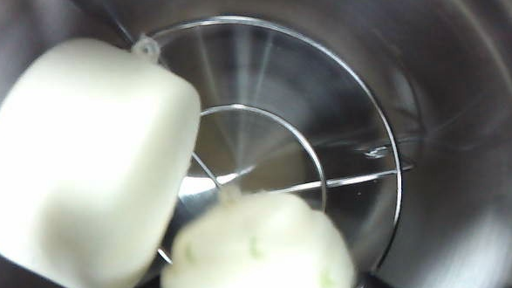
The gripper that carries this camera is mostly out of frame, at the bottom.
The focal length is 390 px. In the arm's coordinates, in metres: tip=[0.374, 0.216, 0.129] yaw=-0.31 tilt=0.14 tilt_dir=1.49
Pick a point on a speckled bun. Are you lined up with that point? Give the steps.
Speckled bun: at (256, 284)
Going straight down, the gripper lands at: (266, 287)
Error right in the image ≈ -0.002 m
Error up in the image ≈ 0.010 m
Image right, in the arm's axes = (cos(yaw), sin(yaw)) = (cos(-0.31), sin(-0.31)) = (0.952, -0.305)
Image up, in the arm's axes = (-sin(yaw), cos(yaw)) = (0.305, 0.952)
Move = error right * image right + error up * image up = -0.002 * (0.952, -0.305) + 0.010 * (0.305, 0.952) = (0.001, 0.010) m
Target = tip + move = (0.374, 0.216) + (0.001, 0.010) = (0.375, 0.226) m
Distance to move = sqrt(0.001^2 + 0.010^2) = 0.010 m
Lined up (within 0.02 m)? 0.010 < 0.02, so yes
